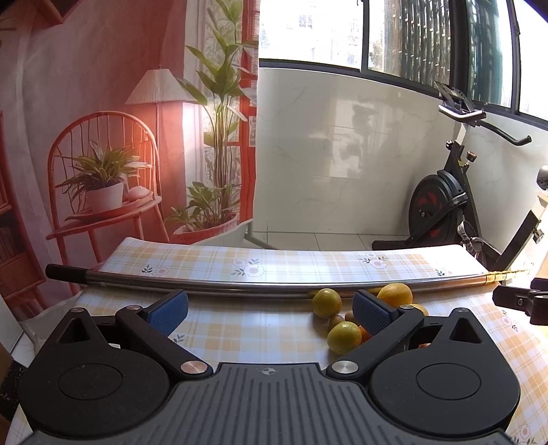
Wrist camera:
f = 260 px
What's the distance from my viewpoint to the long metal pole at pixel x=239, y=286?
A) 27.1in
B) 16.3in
B
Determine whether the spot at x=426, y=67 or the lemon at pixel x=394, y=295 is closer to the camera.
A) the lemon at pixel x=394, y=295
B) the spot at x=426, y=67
A
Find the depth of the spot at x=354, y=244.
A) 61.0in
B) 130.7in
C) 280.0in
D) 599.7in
A
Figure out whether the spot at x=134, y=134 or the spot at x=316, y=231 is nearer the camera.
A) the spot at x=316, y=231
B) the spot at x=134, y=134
B
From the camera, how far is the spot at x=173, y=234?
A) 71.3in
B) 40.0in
B
